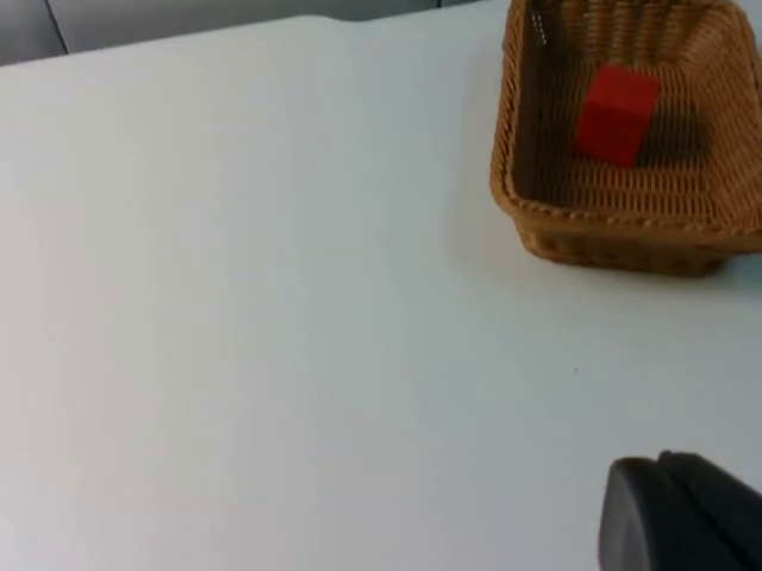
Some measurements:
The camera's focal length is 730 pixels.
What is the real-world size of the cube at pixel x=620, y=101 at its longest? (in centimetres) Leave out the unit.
7.0
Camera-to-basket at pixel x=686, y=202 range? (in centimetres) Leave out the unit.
55.7
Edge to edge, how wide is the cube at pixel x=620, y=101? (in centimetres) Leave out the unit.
4.9
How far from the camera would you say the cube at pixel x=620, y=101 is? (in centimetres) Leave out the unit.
55.3
